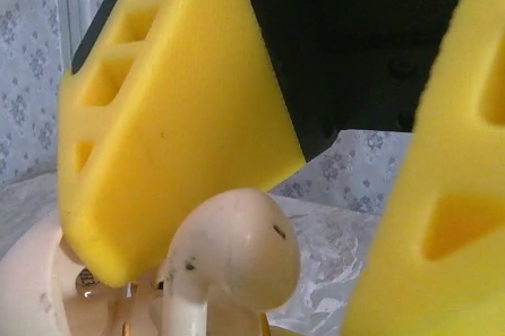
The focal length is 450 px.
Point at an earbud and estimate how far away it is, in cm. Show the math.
Location: (234, 246)
Endpoints: (161, 304), (290, 223)
Apparent span = √((290 - 161)² + (304 - 223)²) = 152 px
True span ≈ 2.1 cm
Distance = focal length × true span / apparent span = 450 × 2.1 / 152 = 6.2 cm
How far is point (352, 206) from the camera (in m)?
0.745
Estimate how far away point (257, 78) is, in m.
0.093
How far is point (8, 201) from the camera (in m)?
0.652
